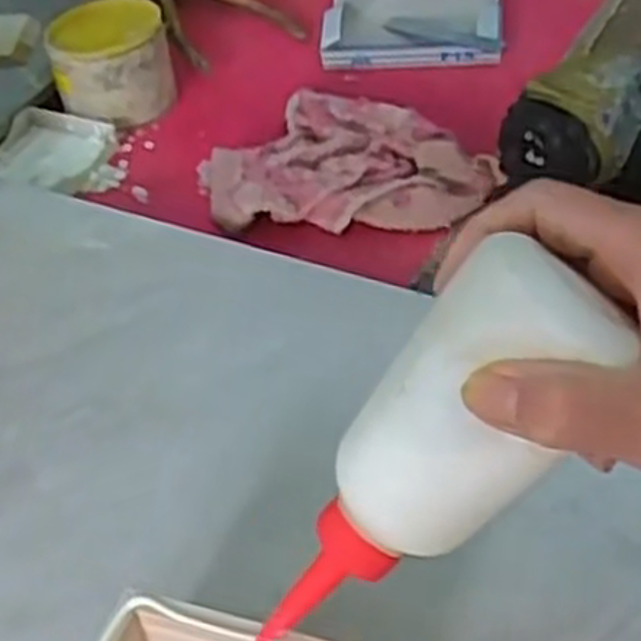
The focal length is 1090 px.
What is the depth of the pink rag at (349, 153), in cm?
66.1
